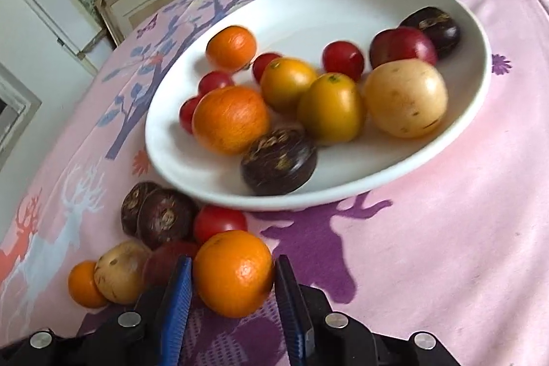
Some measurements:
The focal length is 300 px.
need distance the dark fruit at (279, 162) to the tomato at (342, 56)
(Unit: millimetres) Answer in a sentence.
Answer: The direct distance between the dark fruit at (279, 162) and the tomato at (342, 56) works out to 89 mm.
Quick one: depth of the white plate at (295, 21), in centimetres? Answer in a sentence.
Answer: The estimated depth of the white plate at (295, 21) from the camera is 25.3 cm.
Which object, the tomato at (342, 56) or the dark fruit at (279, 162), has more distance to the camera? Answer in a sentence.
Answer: Between the dark fruit at (279, 162) and the tomato at (342, 56), the one that lies farther from the camera is the tomato.
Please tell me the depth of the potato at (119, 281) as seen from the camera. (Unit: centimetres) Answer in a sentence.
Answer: From the lens, the potato at (119, 281) is about 16.0 cm away.
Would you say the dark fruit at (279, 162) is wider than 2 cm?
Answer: Yes
